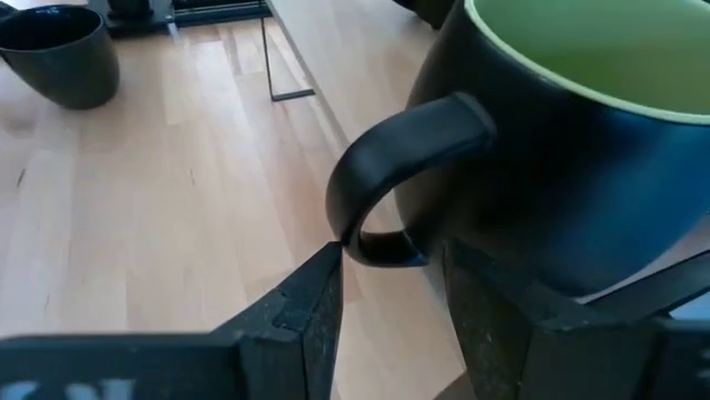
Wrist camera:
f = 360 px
Question: From the camera's view, which side of the black mug at (x=58, y=51) should you push, right or left, to slide it toward the handle at (x=439, y=132)?
Answer: left

Question: Trading the positions of the black mug at (x=58, y=51) and the handle at (x=439, y=132), which of them, the handle at (x=439, y=132) or the black mug at (x=58, y=51), moves to the left?
Answer: the handle

